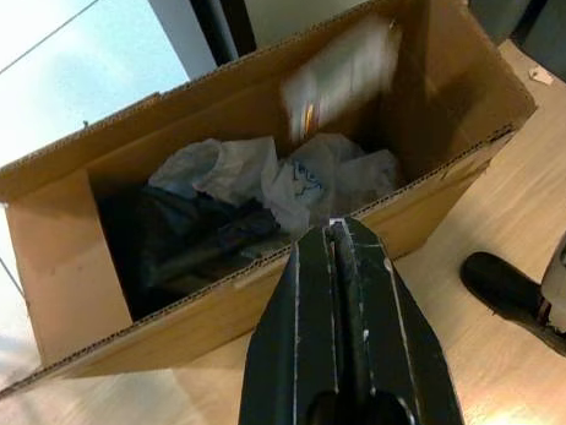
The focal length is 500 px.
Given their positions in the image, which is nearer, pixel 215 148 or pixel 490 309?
pixel 215 148

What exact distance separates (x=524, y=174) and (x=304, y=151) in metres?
0.374

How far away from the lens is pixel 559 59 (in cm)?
75.0

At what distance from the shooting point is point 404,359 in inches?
2.66

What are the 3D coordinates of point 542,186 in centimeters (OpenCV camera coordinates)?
(39.6, -3.9, 75.2)

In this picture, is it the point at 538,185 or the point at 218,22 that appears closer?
the point at 218,22

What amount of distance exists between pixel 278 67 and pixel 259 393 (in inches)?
15.76

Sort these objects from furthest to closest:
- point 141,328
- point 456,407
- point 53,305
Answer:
point 53,305, point 141,328, point 456,407

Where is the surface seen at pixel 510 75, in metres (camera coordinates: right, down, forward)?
(0.171, -0.103, 0.366)

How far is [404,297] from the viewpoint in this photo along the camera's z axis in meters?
0.079

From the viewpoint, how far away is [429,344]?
7.3 centimetres

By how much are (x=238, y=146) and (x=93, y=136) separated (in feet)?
0.549

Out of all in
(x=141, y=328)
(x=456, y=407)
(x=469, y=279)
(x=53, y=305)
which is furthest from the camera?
(x=469, y=279)

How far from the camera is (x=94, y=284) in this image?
0.435m

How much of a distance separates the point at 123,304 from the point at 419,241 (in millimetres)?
406

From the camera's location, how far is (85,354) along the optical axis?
1.110 feet

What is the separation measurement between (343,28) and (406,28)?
71 mm

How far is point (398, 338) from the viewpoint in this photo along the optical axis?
0.230 feet

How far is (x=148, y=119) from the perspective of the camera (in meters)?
0.424

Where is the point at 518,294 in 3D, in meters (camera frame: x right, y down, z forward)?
(0.304, 0.106, 0.642)

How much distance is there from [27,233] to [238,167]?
21.7 cm

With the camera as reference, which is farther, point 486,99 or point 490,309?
point 490,309

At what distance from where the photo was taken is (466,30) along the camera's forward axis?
390mm
